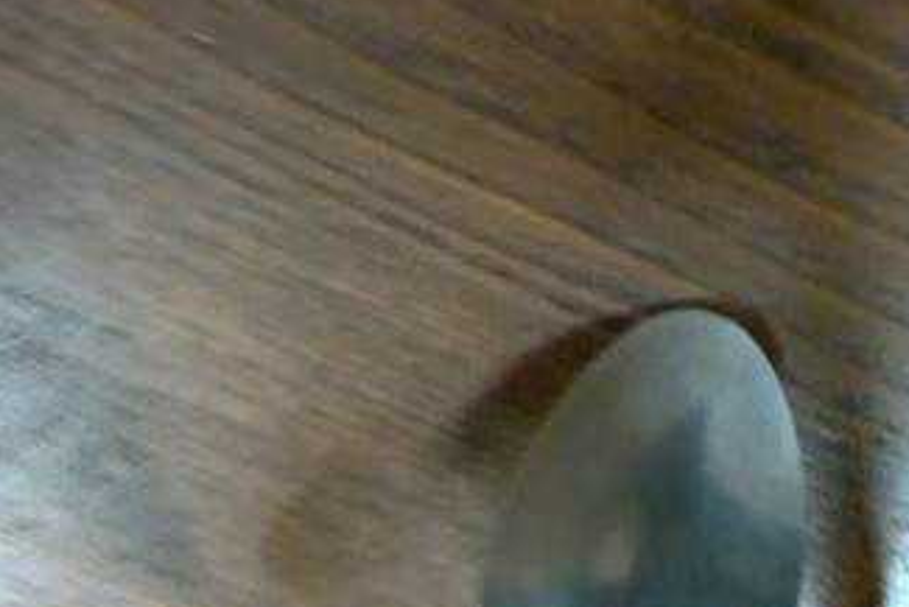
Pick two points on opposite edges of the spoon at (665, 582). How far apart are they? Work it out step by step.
Real size ~ 2.9 cm
Edge pixels: (487, 574), (797, 588)
Apparent size = sqrt((797 - 487)**2 + (588 - 574)**2) = 310 px
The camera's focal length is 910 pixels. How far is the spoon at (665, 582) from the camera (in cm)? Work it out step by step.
Distance from the camera = focal length * real size / apparent size = 910 * 2.9 / 310 = 8.5 cm
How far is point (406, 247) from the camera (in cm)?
8.2
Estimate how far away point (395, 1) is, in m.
0.073
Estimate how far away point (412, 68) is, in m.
0.076
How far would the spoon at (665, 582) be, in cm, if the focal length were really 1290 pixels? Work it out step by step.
Distance from the camera = focal length * real size / apparent size = 1290 * 2.9 / 310 = 12.1 cm
